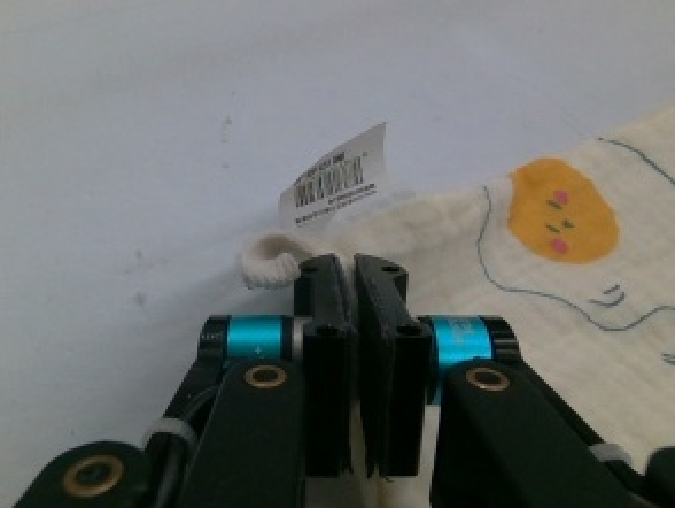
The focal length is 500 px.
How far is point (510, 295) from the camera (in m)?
0.129
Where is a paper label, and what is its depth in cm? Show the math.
Pixel: (334, 175)
Opposite edges: (280, 218), (383, 154)
Span in pixels = √((383 - 280)² + (218 - 154)²) = 121 px
Real span ≈ 2.8 cm
Distance = focal length × real span / span in pixels = 500 × 2.8 / 121 = 11.6 cm
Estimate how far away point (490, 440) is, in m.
0.059
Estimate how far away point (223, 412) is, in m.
0.063
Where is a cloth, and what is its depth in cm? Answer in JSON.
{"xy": [611, 286], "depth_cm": 13.4}
